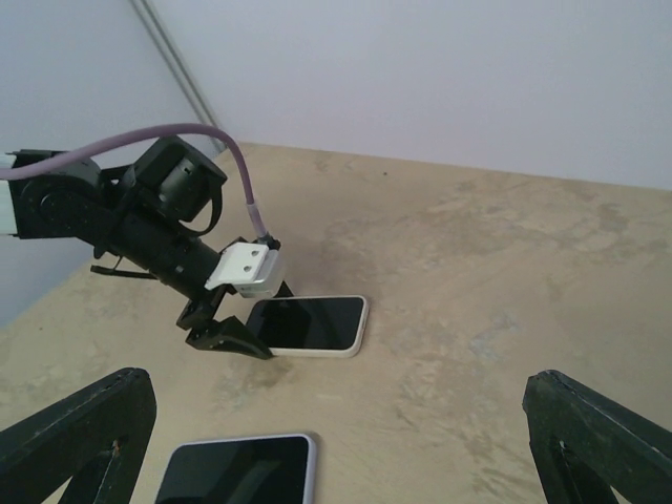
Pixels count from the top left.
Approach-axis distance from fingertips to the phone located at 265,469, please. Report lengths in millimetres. ~164 mm.
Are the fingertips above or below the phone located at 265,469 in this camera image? Above.
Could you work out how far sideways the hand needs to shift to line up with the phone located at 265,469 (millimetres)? Left: 65 mm.
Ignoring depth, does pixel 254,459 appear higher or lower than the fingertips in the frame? Lower.
